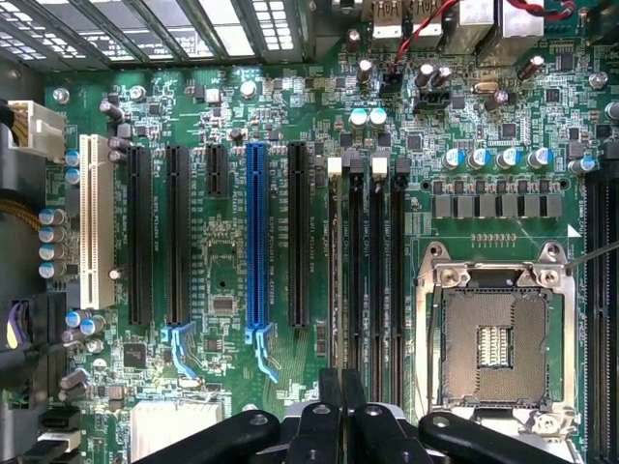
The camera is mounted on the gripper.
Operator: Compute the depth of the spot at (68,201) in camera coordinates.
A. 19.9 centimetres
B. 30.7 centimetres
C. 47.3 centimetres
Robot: A. 19.9 centimetres
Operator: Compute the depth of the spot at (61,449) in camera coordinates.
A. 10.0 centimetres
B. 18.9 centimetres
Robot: B. 18.9 centimetres
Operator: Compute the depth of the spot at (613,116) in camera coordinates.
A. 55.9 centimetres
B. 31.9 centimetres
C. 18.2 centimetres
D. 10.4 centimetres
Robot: C. 18.2 centimetres
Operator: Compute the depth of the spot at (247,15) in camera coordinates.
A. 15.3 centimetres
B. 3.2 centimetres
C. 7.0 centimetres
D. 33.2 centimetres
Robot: A. 15.3 centimetres
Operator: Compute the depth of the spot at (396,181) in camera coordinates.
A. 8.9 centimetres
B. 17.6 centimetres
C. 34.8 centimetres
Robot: B. 17.6 centimetres
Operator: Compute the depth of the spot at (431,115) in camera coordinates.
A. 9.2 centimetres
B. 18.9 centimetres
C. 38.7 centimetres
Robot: B. 18.9 centimetres
